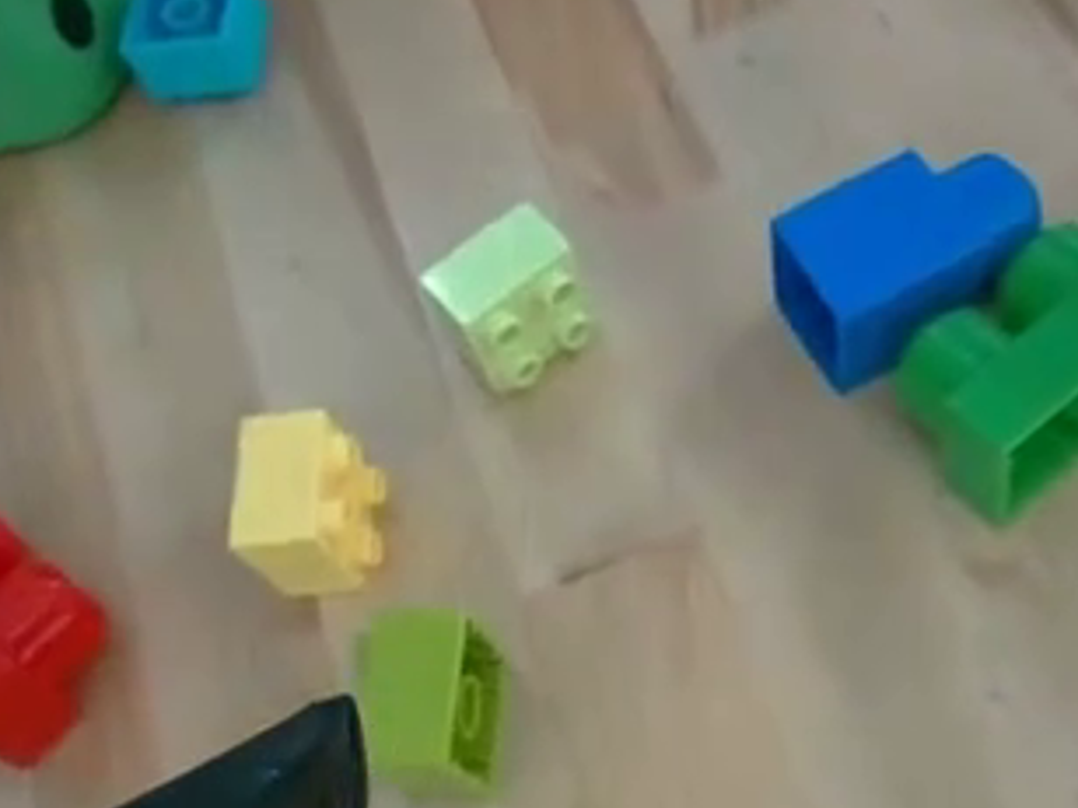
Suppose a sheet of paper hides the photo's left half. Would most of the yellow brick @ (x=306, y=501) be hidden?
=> yes
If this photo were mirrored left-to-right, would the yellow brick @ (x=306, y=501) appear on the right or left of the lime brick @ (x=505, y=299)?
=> right
